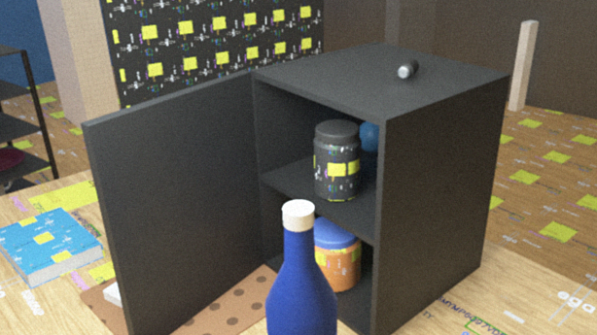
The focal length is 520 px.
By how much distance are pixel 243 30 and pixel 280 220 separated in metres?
0.48

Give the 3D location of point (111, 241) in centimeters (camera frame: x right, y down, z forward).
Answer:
(-22.3, 8.9, 65.4)

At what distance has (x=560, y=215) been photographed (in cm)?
219.0

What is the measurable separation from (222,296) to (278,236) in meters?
0.14

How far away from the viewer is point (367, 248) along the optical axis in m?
0.93

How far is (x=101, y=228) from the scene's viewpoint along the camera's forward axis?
1.04m

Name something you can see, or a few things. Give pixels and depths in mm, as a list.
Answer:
- jar (337, 160): 712 mm
- bottle (301, 320): 521 mm
- book (47, 247): 942 mm

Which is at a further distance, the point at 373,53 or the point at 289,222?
the point at 373,53

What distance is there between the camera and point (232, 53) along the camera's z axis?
1.17 metres

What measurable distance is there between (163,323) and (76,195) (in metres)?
0.52

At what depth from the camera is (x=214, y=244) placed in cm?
79.6

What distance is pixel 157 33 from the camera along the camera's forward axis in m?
1.06

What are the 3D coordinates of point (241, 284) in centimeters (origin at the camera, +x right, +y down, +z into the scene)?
(-9.2, 19.1, 87.1)

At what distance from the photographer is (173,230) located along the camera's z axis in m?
0.72

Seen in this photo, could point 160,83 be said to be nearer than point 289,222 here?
No

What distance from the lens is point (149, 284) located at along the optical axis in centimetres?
71.5

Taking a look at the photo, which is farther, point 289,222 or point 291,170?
point 291,170

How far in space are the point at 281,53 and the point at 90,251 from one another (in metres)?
0.60
